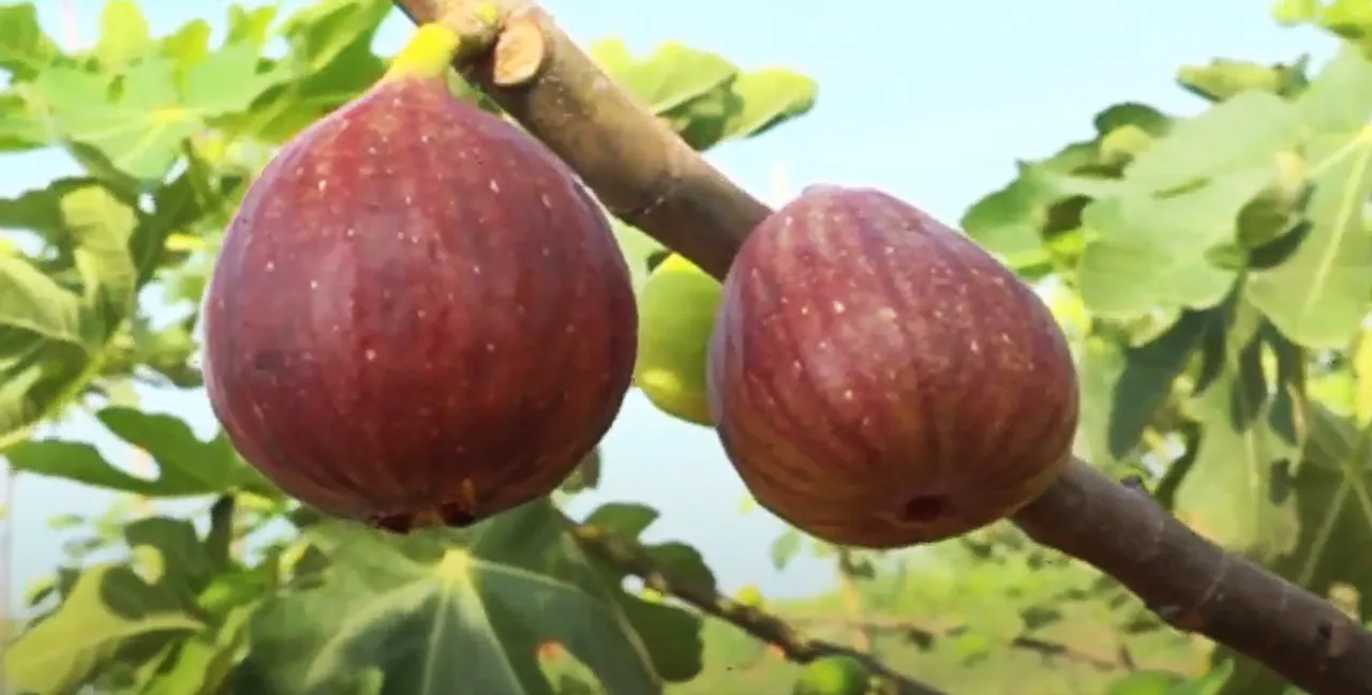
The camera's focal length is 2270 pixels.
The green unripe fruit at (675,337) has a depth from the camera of 37.1 cm.
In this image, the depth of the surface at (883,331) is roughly 30.2 cm.
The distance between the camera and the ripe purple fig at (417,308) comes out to 27.6 cm.
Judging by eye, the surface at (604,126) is 31.3 cm from the camera.
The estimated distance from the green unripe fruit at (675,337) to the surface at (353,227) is 10.0 cm.
